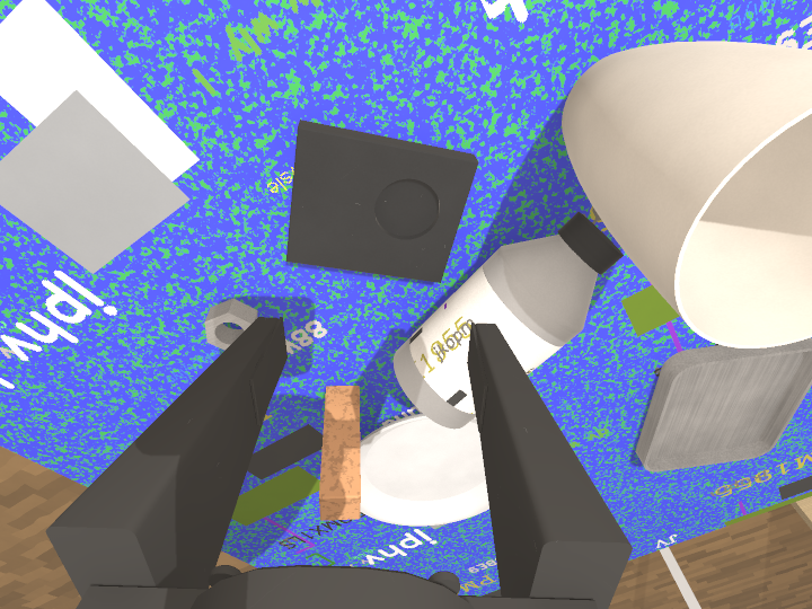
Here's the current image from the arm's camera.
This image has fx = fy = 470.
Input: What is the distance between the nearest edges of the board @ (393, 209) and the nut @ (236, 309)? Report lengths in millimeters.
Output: 44 millimeters.
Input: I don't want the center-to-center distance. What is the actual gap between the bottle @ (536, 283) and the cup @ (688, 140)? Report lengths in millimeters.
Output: 10 millimeters.
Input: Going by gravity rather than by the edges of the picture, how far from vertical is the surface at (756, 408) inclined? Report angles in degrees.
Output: 90°.
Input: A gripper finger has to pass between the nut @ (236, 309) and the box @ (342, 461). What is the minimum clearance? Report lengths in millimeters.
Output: 61 millimeters.
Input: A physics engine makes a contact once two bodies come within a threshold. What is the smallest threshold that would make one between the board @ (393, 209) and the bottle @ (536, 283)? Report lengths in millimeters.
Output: 9 millimeters.
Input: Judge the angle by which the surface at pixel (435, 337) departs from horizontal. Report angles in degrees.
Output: 75°.
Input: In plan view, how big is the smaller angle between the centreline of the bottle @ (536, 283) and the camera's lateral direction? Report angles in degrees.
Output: 51°.
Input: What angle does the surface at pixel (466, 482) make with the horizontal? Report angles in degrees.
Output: 0°.
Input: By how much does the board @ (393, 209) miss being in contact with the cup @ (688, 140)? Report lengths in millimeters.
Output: 39 millimeters.
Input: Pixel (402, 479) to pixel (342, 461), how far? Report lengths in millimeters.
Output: 128 millimeters.
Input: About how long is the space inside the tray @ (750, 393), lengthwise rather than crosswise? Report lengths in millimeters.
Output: 118 millimeters.
